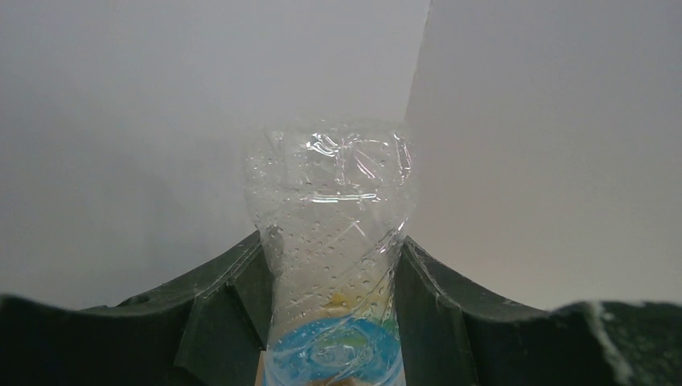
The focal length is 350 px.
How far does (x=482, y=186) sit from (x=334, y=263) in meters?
0.413

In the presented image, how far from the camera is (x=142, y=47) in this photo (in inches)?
12.77

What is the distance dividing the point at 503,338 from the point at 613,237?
1.712 ft

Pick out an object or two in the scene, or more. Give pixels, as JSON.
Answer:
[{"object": "blue-labelled bottle", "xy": [330, 185]}]

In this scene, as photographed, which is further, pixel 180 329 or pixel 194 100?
pixel 194 100

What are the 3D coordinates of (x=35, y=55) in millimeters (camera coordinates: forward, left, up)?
(306, 274, 125)

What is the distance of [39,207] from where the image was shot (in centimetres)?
31.7

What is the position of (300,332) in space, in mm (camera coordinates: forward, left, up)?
(131, 17, -51)

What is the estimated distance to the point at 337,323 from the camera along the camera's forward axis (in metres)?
0.132

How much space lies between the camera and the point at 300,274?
0.430ft

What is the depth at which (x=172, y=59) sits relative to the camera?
33.1 cm

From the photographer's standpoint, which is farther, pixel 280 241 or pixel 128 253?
pixel 128 253

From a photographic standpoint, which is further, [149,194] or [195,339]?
[149,194]

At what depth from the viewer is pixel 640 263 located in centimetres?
45.2

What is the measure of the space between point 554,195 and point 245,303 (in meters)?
0.469

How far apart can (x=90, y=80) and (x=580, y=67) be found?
1.587ft

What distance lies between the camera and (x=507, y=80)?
1.313ft

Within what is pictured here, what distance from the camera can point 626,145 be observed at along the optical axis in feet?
1.259
